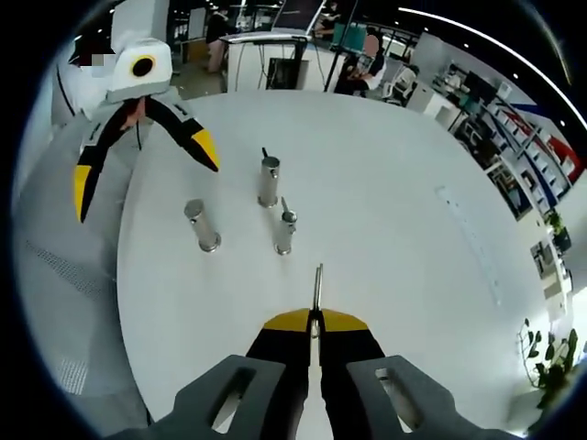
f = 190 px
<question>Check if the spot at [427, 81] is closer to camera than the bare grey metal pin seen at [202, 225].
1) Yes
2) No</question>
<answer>2</answer>
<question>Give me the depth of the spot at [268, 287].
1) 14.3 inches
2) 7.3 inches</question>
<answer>2</answer>
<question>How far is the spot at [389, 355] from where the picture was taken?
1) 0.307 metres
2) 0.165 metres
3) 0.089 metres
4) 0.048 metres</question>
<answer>2</answer>
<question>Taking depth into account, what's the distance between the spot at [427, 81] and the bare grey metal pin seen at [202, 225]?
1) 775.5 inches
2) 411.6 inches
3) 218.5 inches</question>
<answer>3</answer>
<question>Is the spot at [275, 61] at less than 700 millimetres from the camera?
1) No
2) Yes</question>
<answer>1</answer>
